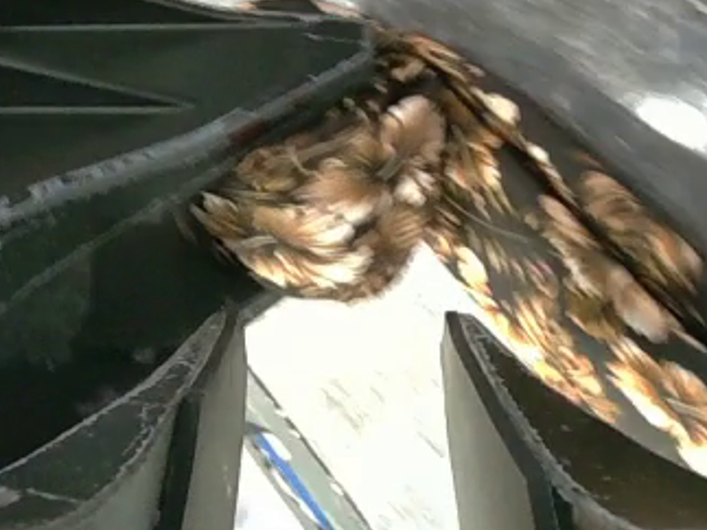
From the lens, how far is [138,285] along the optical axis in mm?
169

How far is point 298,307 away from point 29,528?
0.791ft

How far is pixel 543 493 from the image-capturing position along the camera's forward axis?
7.6 cm

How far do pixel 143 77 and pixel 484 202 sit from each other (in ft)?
0.215

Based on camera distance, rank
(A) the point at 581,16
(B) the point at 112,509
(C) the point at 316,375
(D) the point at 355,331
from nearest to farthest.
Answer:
(B) the point at 112,509, (A) the point at 581,16, (D) the point at 355,331, (C) the point at 316,375

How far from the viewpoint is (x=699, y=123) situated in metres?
0.113

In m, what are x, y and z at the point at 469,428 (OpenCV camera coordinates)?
(0.016, 0.022, 0.118)

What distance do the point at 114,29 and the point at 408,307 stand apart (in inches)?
4.20

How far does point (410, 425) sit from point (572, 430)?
0.594ft

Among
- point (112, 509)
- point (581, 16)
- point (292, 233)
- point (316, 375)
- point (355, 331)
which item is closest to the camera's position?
point (112, 509)

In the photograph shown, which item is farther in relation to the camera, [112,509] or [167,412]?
[167,412]

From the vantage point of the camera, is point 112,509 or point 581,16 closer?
point 112,509

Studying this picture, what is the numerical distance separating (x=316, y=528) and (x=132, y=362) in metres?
0.320

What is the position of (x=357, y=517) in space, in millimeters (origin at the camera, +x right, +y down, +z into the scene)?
(2, 113, 391)

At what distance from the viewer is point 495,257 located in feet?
0.547

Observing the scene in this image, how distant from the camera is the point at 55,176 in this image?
13.2cm

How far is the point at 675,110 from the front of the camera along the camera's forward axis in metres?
0.115

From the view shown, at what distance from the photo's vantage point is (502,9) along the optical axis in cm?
13.3

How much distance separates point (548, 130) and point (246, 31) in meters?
0.056

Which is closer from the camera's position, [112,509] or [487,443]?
[112,509]

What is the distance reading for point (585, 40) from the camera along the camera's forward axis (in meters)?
0.122

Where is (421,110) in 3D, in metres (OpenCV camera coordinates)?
(0.012, -0.027, 0.150)

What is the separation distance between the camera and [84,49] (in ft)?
0.487
